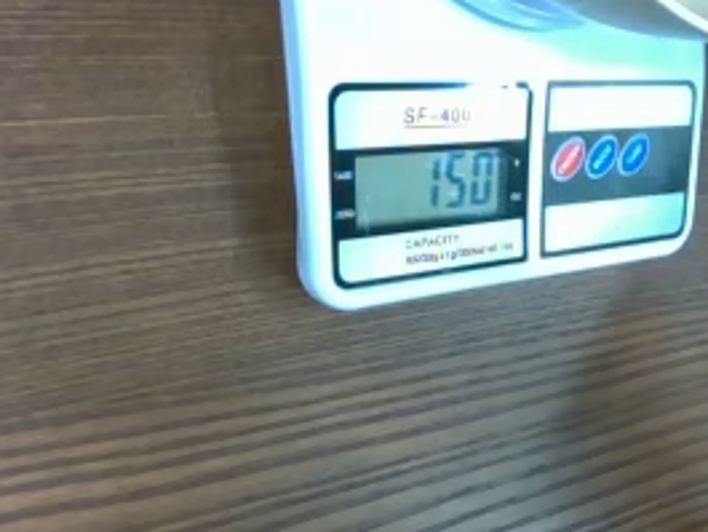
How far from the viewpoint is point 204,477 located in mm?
245

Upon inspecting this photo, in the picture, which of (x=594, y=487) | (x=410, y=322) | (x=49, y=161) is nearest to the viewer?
(x=49, y=161)

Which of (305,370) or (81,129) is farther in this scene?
(305,370)

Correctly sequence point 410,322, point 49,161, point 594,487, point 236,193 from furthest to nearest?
point 594,487 → point 410,322 → point 236,193 → point 49,161

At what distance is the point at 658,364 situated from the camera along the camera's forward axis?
32.1 centimetres

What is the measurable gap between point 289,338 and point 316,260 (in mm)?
28

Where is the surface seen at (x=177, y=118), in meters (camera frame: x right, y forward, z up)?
(-0.044, 0.235, 0.037)

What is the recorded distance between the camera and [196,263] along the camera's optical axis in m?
0.24

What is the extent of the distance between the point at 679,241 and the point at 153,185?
7.14 inches

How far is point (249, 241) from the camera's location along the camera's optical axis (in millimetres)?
246

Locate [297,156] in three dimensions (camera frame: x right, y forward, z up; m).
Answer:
(-0.014, 0.233, 0.028)

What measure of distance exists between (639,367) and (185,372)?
17.1 cm

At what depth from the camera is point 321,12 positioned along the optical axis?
8.88 inches

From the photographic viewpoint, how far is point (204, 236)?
24.0 cm

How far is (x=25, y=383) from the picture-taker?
0.733 ft

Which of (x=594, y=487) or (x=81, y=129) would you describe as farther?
(x=594, y=487)

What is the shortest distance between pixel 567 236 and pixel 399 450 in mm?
87

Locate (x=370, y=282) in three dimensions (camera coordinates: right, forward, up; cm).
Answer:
(0.5, 24.5, -0.5)

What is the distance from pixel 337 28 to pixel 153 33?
0.151ft

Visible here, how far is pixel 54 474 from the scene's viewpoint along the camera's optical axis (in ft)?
0.75

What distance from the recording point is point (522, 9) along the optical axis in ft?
0.76

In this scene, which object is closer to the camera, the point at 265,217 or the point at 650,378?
the point at 265,217

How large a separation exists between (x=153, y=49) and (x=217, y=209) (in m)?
0.04
